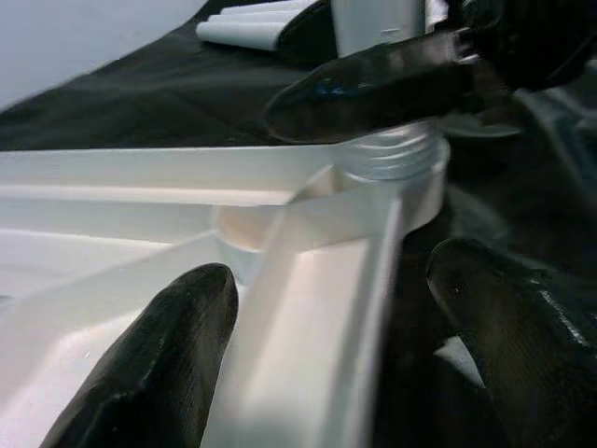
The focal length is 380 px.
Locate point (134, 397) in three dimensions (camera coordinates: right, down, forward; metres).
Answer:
(-0.025, 0.025, 0.056)

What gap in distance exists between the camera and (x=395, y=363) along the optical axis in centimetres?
15.3

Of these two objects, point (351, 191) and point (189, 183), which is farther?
point (189, 183)

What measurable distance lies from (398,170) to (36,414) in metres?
0.200

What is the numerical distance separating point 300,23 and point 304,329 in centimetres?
14.4

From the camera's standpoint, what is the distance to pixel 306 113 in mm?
141

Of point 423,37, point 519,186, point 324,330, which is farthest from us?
point 519,186

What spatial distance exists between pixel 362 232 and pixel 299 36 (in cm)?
10.2

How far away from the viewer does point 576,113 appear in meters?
0.243

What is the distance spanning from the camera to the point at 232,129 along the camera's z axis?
0.334 metres

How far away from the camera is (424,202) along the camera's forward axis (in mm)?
201

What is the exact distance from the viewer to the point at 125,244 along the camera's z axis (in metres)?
0.235

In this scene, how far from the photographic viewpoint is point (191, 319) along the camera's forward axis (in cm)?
7.4

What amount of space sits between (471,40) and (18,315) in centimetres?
23.5

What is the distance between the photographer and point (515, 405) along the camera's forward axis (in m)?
0.072

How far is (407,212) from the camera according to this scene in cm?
19.8

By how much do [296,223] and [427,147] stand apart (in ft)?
0.246

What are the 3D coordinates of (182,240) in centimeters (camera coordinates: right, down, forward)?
(-7.1, 0.8, 21.9)

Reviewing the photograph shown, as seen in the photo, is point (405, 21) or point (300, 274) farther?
point (300, 274)

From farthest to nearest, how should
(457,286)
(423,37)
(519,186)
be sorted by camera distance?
(519,186) → (423,37) → (457,286)

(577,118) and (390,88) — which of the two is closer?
(390,88)

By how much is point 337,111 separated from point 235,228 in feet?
0.298

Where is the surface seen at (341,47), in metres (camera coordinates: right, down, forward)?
(0.016, -0.078, 0.164)
